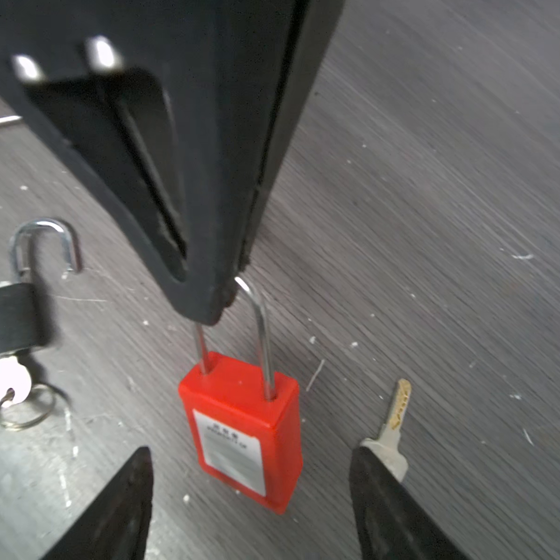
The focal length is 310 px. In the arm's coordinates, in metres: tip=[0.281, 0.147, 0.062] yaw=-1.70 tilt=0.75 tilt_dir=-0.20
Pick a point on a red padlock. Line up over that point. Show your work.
Red padlock: pixel (243, 432)
Spot straight below the gripper: (250, 456)
Gap right in the picture ≈ -0.003 m
Gap up in the picture ≈ 0.007 m
Picture right, in the arm's axes = (cos(yaw), sin(yaw)) = (cos(-1.70), sin(-1.70)) = (-0.129, -0.992)
Picture up, in the arm's axes = (-sin(yaw), cos(yaw)) = (0.992, -0.129)
Move = gap right · picture right + gap up · picture up = -0.003 · (-0.129, -0.992) + 0.007 · (0.992, -0.129) = (0.007, 0.002) m
New position = tip + move = (0.281, 0.147) + (0.007, 0.002) = (0.288, 0.149) m
Distance to move = √(0.007² + 0.002²) = 0.007 m
Lined up already (within 0.02 m)? 0.007 < 0.02, so yes
